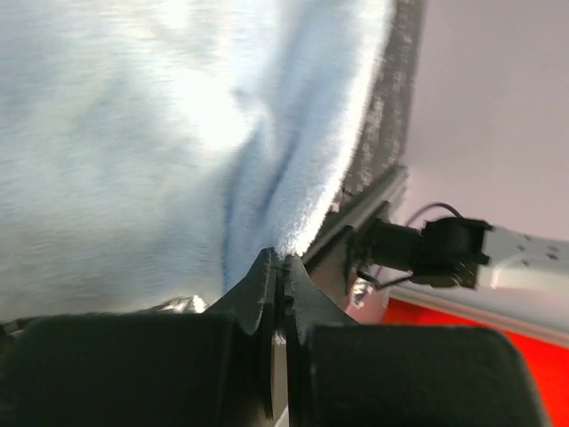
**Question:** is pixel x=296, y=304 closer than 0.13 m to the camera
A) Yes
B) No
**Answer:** A

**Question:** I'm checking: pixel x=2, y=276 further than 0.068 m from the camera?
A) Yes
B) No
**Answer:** A

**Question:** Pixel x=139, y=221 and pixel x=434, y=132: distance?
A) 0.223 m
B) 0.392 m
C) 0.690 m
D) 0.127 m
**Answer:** C

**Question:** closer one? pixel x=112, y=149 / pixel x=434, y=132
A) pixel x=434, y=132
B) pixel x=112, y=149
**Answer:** B

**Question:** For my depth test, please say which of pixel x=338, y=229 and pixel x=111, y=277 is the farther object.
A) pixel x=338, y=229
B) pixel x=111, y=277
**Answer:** A

